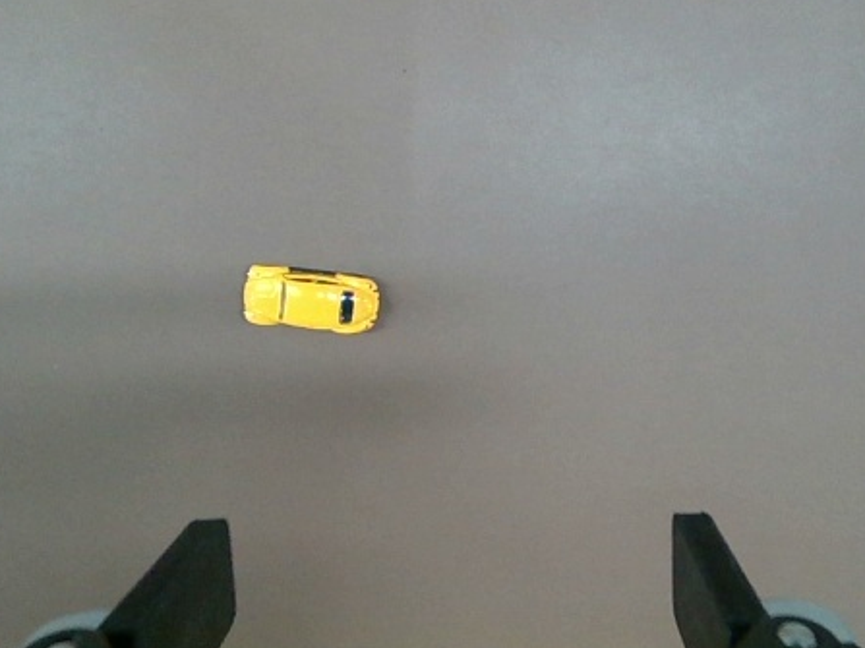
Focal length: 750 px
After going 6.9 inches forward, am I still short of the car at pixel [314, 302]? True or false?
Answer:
true
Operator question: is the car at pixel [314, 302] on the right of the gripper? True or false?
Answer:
false
